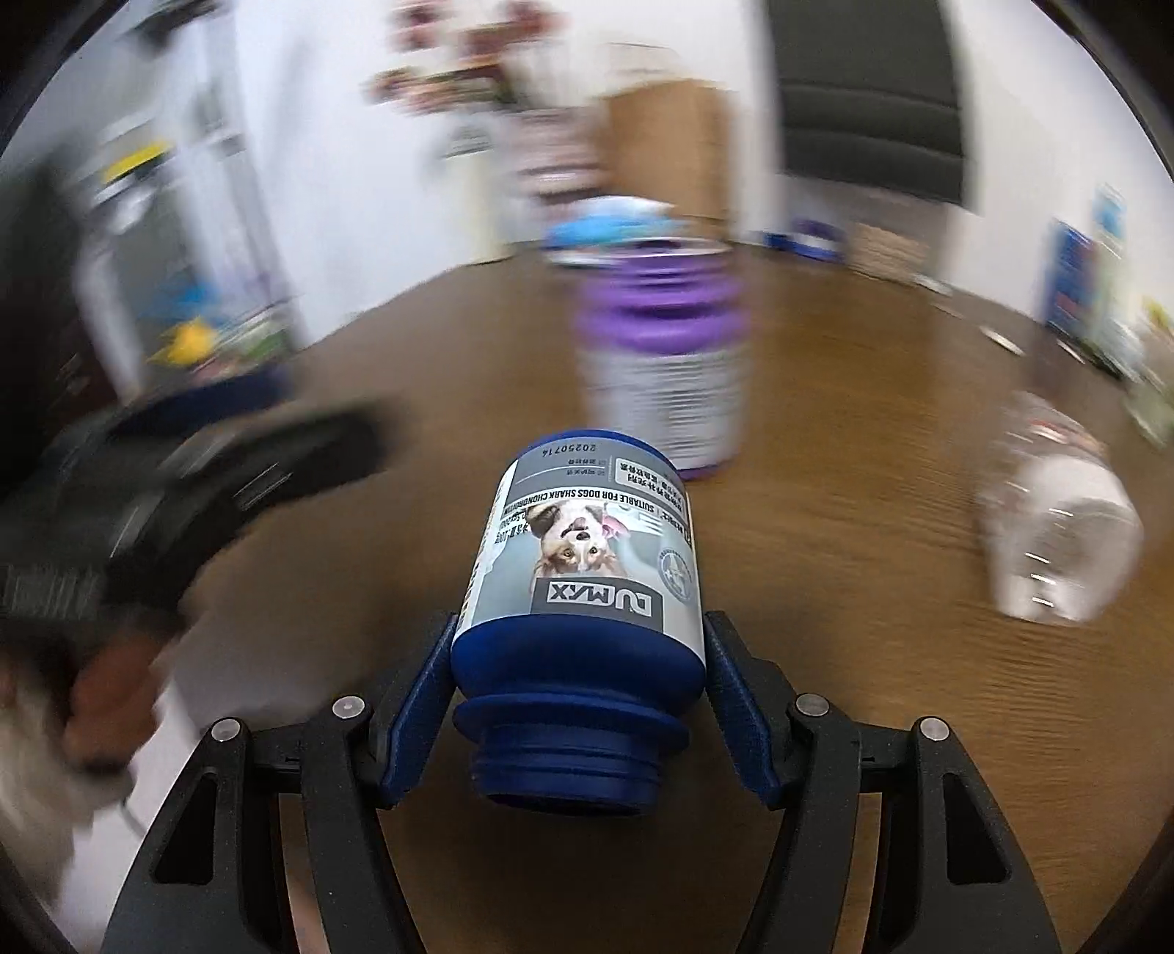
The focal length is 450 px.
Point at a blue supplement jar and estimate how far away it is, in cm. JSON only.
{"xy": [577, 647], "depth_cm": 8.5}
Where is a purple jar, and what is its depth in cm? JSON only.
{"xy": [662, 326], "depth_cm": 16.2}
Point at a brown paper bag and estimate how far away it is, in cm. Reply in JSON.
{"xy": [666, 133], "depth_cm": 47.1}
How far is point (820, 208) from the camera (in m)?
0.491
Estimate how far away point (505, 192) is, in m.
0.698
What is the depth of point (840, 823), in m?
0.044
